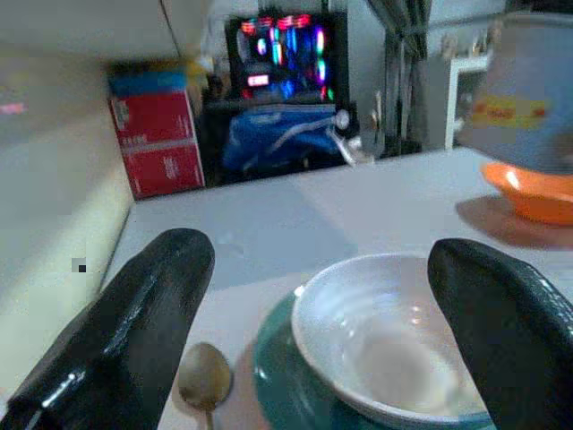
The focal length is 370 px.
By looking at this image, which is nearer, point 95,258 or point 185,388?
point 185,388

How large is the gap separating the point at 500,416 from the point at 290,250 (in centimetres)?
41.5

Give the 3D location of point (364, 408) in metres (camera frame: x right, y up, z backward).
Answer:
(0.041, -0.105, -0.197)

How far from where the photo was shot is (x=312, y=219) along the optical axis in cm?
56.9

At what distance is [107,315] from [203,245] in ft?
0.123

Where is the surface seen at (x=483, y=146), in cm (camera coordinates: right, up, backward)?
(12.7, 4.5, -23.7)

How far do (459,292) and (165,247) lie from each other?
71 mm

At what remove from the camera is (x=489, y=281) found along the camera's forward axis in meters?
0.076

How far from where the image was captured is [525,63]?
0.211 m

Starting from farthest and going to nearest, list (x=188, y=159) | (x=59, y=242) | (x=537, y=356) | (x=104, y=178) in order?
(x=188, y=159)
(x=104, y=178)
(x=59, y=242)
(x=537, y=356)

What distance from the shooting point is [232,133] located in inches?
34.37

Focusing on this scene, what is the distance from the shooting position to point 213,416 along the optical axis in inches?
10.35

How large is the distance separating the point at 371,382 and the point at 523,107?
20.4 centimetres

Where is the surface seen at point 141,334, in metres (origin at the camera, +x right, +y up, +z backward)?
(-0.025, -0.021, -0.063)

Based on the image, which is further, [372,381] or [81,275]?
[81,275]

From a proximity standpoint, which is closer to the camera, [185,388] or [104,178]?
[185,388]

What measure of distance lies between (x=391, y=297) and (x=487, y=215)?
29.8cm

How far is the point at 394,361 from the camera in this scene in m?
0.277

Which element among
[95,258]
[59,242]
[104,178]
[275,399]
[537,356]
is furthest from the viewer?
[104,178]

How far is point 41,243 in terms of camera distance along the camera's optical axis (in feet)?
1.071

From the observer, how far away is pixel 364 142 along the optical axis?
1.018m

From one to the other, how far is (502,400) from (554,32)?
0.696 ft

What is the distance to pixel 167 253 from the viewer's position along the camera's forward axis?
0.080 m
